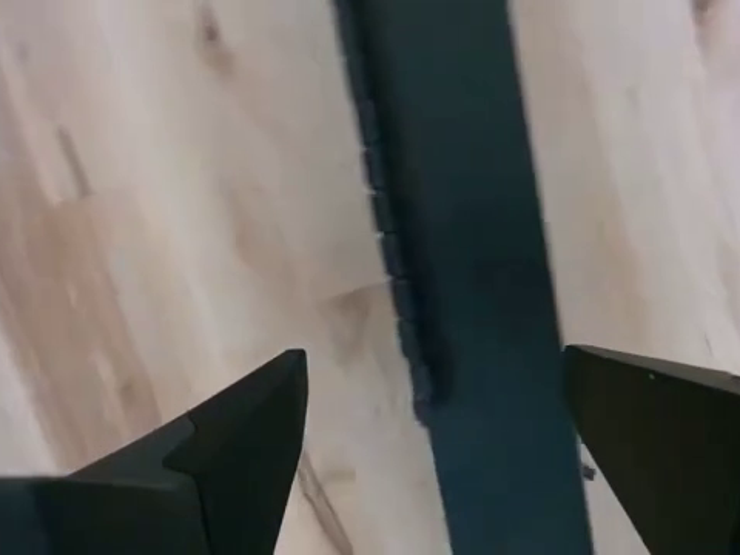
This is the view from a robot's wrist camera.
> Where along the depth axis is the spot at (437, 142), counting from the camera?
19.4 cm.
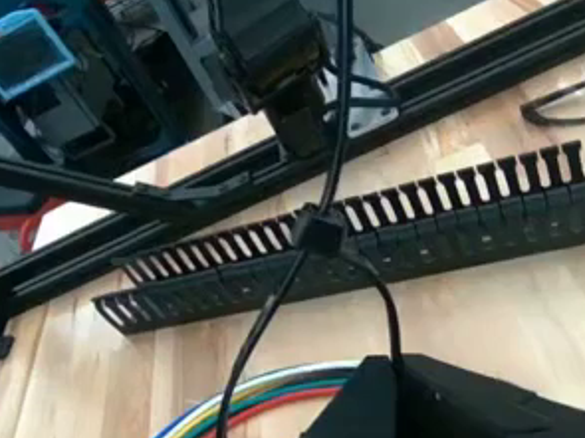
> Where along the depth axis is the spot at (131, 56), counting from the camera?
248.7 cm.
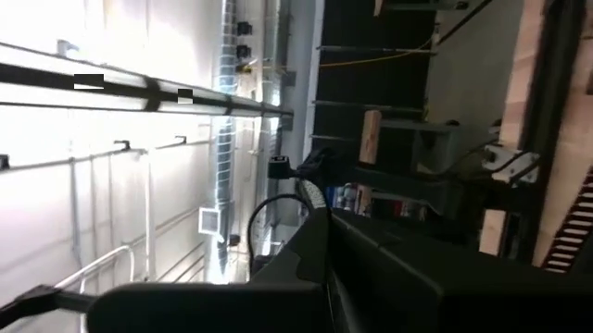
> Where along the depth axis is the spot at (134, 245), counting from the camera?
330.8 cm.
